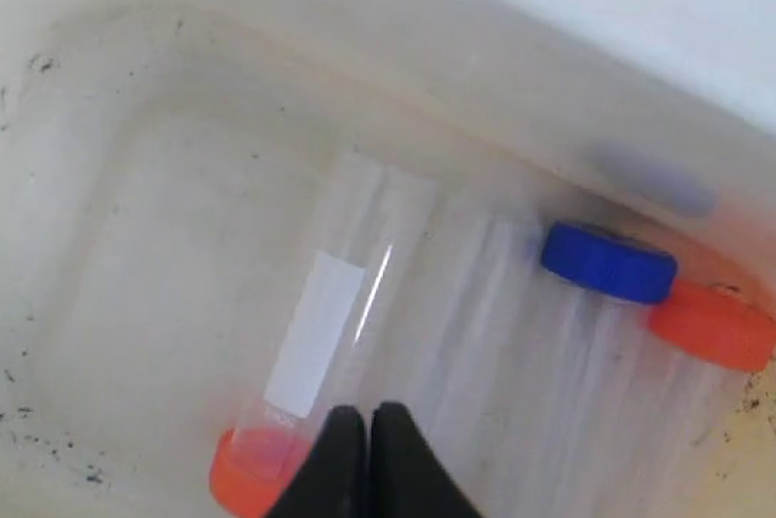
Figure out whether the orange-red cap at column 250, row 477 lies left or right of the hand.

left

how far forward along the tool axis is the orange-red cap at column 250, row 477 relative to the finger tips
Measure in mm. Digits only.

60

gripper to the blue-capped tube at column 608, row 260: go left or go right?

right

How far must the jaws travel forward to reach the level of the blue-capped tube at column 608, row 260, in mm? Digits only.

72

